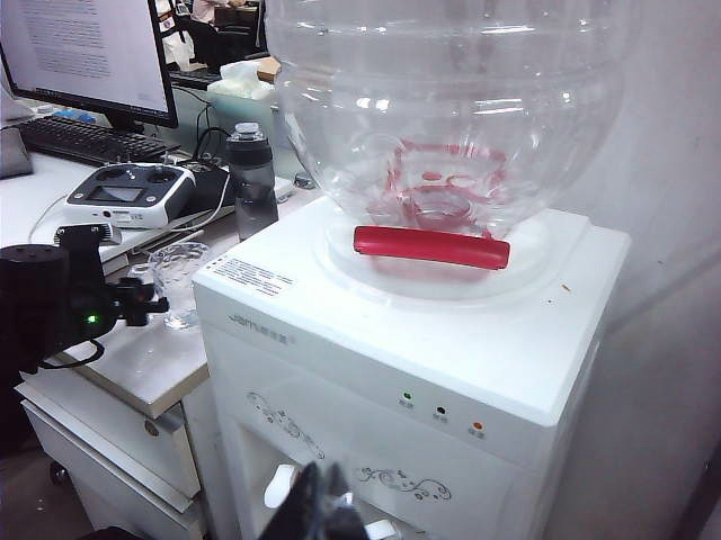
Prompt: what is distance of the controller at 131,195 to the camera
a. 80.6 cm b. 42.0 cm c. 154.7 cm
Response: a

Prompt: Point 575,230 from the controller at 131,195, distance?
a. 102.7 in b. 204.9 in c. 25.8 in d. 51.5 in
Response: c

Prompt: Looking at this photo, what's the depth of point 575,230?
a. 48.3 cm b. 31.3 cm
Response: a

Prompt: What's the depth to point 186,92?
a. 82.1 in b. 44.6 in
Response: b

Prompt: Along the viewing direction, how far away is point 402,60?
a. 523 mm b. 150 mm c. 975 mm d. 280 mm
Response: d

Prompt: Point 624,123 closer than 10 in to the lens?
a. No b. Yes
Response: a

